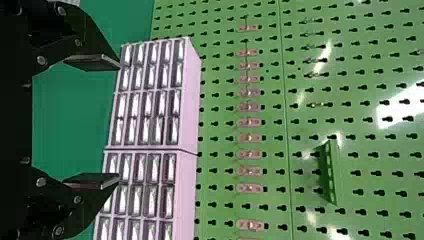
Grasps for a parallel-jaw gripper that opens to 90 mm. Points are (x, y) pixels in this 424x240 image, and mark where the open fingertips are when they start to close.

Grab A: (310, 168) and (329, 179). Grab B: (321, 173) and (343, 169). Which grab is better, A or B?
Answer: B

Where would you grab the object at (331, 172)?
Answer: [[321, 170], [343, 172]]

